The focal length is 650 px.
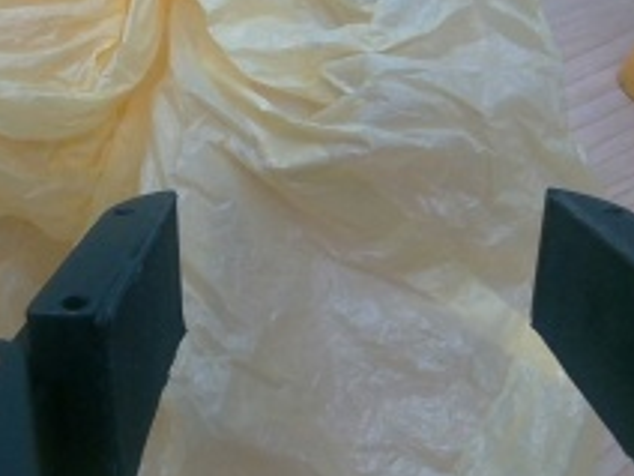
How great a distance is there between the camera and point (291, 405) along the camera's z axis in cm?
14.5

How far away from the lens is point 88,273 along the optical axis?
75 mm

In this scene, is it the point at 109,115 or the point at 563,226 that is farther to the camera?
the point at 109,115

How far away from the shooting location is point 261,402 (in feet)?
0.46

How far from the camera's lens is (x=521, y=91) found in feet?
0.48

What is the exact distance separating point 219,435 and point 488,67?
99 mm

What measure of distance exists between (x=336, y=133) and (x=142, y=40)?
0.05 meters

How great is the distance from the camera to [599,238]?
0.280ft

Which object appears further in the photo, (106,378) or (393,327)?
(393,327)

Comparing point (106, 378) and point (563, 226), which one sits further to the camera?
point (563, 226)

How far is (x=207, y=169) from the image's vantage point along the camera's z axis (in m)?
0.14

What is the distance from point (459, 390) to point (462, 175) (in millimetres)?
59

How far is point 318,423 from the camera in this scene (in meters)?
0.15

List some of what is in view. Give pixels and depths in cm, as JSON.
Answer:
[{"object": "crumpled yellow bag", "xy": [151, 97], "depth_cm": 14.4}]

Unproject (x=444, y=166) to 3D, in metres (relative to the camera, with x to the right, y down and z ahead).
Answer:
(0.028, -0.016, 0.144)

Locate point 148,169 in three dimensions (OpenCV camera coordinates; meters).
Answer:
(-0.037, -0.015, 0.141)

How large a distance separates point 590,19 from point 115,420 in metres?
0.28

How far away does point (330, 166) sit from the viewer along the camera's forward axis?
14.0 centimetres
